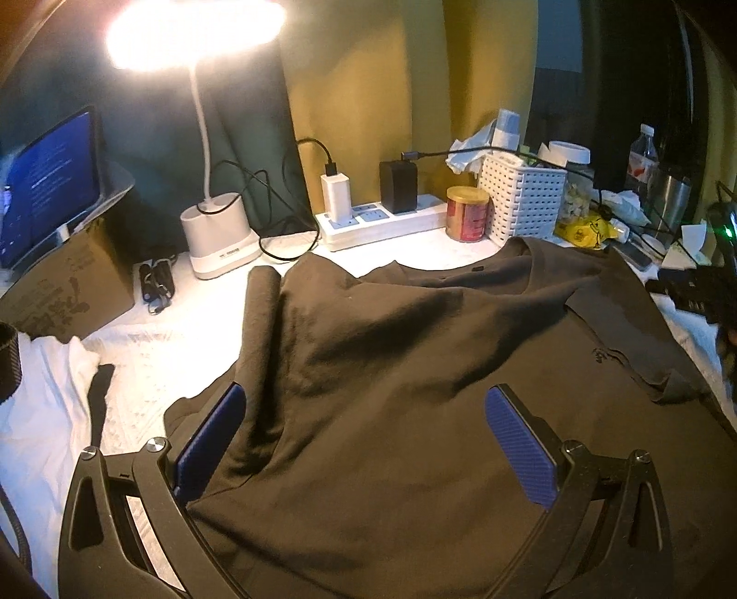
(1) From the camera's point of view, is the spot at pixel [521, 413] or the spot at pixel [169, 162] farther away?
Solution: the spot at pixel [169, 162]
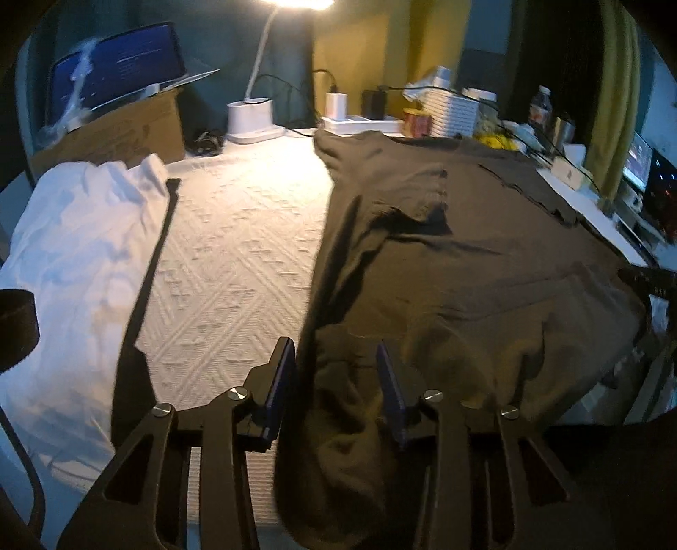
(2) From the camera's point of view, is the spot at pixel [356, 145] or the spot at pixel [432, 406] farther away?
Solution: the spot at pixel [356, 145]
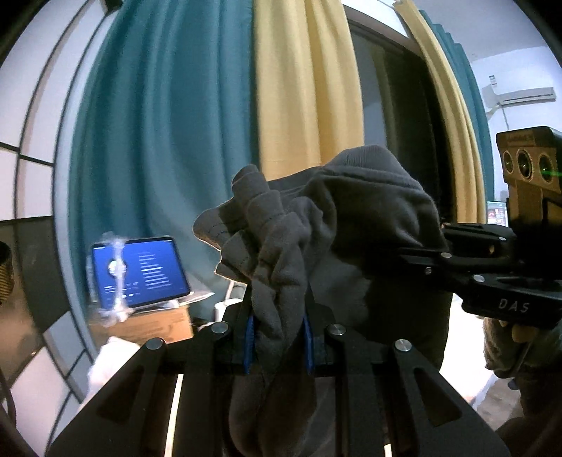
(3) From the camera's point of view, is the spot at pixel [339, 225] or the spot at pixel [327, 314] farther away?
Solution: the spot at pixel [339, 225]
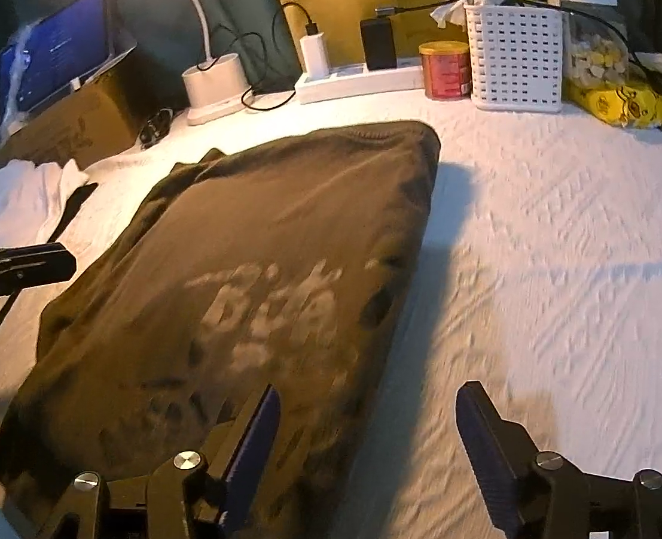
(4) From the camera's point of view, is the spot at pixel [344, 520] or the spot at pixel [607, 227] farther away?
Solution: the spot at pixel [607, 227]
